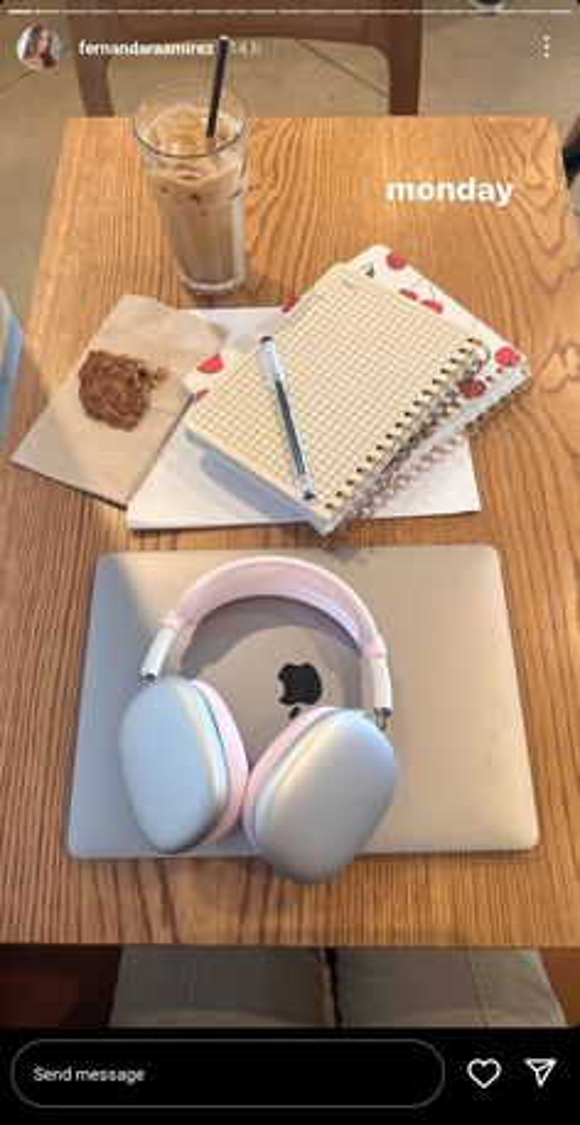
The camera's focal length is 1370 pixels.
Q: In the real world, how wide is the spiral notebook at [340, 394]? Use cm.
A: 13.9
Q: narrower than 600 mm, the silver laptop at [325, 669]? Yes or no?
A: yes
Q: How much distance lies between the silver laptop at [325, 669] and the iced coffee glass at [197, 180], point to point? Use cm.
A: 38.8
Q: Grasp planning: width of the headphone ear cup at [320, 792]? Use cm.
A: 7.8
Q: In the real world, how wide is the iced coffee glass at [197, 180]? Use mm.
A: 71
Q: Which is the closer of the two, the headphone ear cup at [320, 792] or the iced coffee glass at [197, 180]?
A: headphone ear cup
